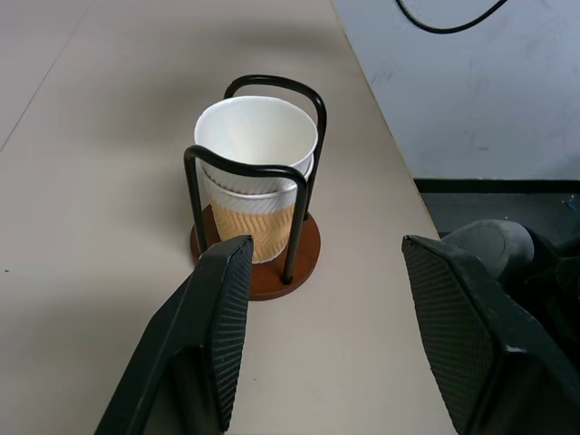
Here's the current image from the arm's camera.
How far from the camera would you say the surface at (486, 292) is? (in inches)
That's 2.7 inches.
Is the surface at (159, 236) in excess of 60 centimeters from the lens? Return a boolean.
false
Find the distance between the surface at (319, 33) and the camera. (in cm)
I'd estimate 52.7 centimeters.
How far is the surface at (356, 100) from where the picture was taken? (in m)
That's 0.432 meters.
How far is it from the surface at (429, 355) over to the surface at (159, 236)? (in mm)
I get 249 millimeters.
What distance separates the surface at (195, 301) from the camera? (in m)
Estimated at 0.068 meters.
